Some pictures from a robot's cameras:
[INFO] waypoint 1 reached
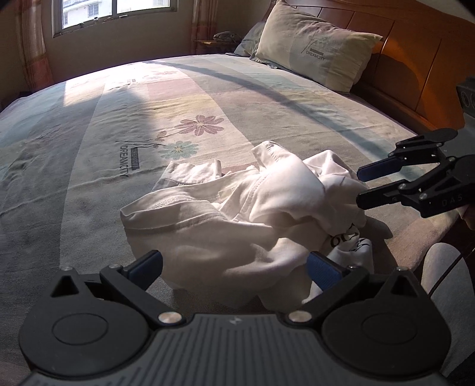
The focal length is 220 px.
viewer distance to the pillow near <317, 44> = 76 cm
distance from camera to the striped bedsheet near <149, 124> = 46 cm
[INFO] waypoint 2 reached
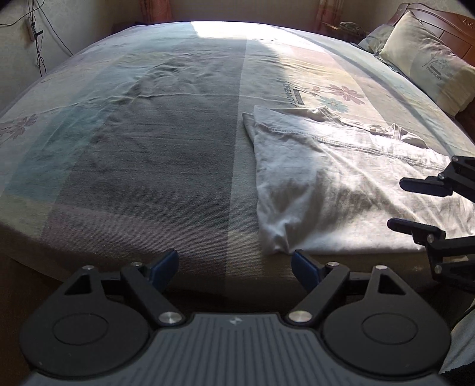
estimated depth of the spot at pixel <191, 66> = 48 cm
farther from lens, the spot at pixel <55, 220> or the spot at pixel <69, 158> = the spot at pixel <69, 158>
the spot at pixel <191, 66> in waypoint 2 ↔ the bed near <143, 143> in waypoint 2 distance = 32 cm
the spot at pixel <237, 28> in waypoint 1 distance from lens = 189 cm
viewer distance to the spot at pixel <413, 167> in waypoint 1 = 43 cm
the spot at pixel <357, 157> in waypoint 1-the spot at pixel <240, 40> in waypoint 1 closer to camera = the spot at pixel <357, 157> in waypoint 1
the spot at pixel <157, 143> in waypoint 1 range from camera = 40 cm
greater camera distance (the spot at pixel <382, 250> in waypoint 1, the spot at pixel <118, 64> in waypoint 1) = the spot at pixel <118, 64> in waypoint 1
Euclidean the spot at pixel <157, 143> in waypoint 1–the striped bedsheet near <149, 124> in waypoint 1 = 10 cm
